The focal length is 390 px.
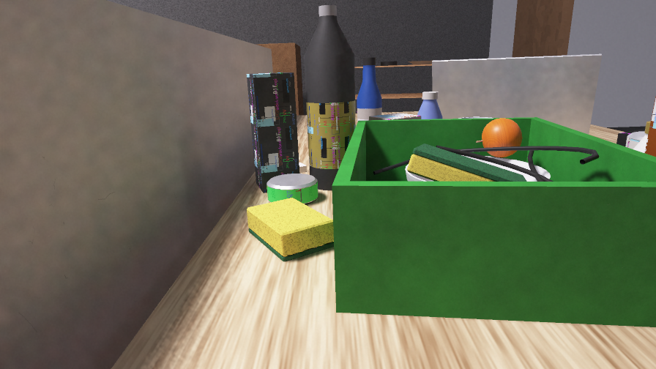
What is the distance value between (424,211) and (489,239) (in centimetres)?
5.7

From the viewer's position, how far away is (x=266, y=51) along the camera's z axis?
1658mm

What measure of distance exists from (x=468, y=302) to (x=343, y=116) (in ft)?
1.359

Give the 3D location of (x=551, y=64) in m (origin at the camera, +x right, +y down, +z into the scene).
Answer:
(0.481, -0.259, 0.847)

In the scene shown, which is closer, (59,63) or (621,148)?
(59,63)

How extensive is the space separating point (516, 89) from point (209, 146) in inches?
27.73

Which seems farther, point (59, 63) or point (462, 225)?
point (59, 63)

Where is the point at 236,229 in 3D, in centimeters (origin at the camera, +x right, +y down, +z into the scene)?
(-12.8, 6.3, 55.2)

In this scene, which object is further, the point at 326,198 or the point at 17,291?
the point at 326,198

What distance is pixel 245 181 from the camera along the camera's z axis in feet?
3.895

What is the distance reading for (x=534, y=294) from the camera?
0.328 m

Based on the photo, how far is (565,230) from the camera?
30.9 cm

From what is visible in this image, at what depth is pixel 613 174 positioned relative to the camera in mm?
422

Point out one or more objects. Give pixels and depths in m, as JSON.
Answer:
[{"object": "sponge", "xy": [290, 228], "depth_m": 0.456}, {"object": "bottle", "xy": [329, 97], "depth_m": 0.663}, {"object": "can", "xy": [293, 188], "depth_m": 0.621}]

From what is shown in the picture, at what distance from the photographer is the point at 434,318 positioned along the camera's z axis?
1.127 ft

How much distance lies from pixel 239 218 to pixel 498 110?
68.6cm

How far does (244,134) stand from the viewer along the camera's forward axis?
1.197 metres

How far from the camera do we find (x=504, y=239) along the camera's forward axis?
0.317 m
